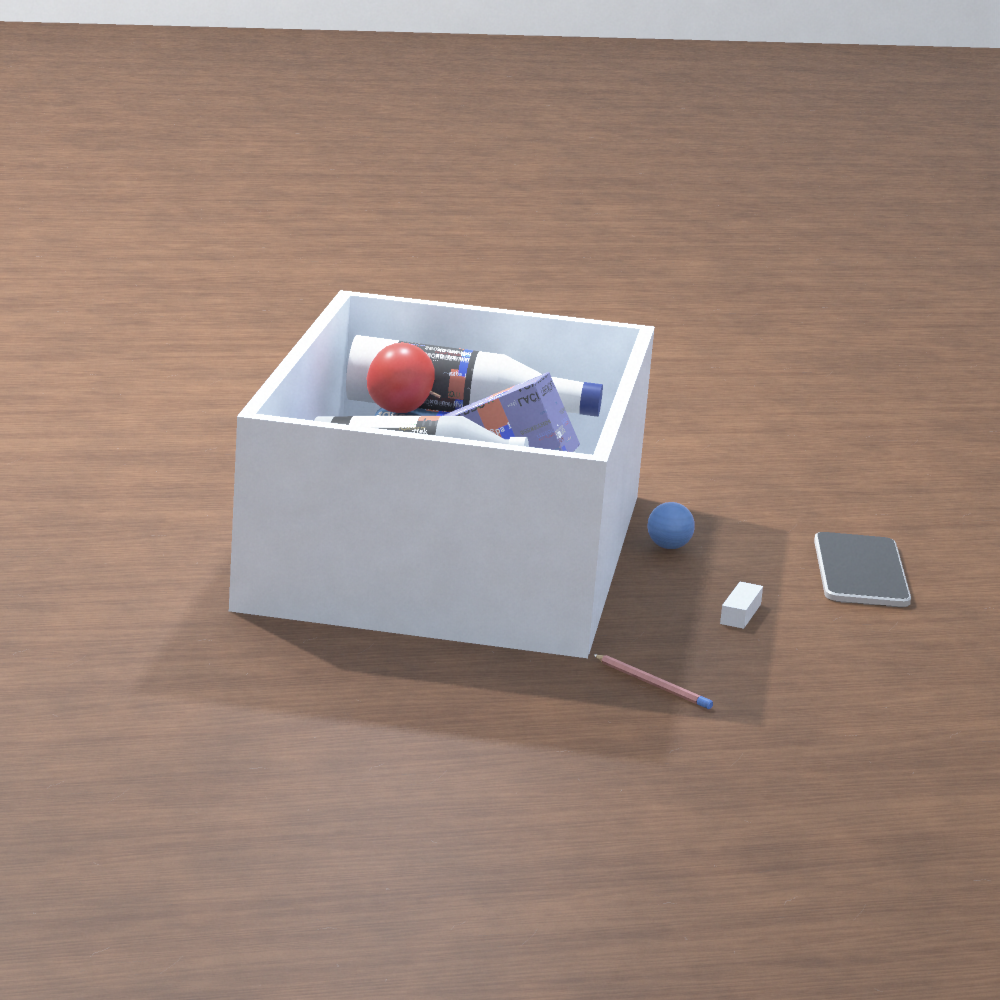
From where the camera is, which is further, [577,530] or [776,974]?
[577,530]

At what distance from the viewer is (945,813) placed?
6.188 ft

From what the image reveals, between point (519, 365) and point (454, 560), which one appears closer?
point (454, 560)

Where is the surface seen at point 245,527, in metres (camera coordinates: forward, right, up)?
(2.110, -0.208, -0.022)

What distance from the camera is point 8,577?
7.116 feet

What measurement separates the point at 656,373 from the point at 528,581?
2.666 ft

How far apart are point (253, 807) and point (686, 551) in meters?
0.659

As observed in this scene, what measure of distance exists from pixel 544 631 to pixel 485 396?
32.1cm

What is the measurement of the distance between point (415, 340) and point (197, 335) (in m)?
0.490

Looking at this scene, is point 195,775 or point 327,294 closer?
point 195,775

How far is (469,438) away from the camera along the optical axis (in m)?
2.141

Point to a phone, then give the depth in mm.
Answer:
(861, 569), 2317 mm

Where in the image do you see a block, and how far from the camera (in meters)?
(741,605), 2.190 meters

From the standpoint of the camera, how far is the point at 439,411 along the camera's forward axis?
7.737 feet

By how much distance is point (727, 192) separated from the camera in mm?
3722

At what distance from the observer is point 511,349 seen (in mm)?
2433

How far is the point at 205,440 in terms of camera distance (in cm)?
253.4

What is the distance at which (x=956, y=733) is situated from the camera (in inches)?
79.52

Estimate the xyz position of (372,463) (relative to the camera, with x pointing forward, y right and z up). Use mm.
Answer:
(2075, -102, 29)
